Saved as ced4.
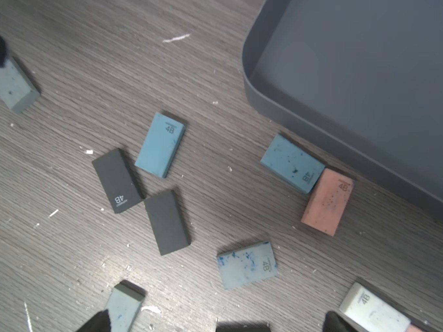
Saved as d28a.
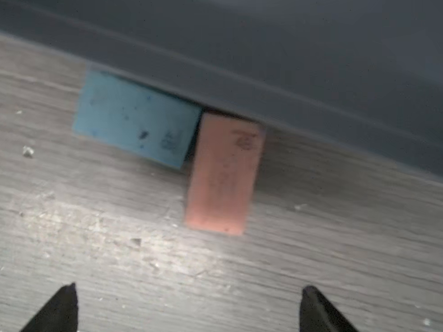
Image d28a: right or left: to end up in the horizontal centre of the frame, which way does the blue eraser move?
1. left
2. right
2
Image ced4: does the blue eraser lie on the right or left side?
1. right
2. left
1
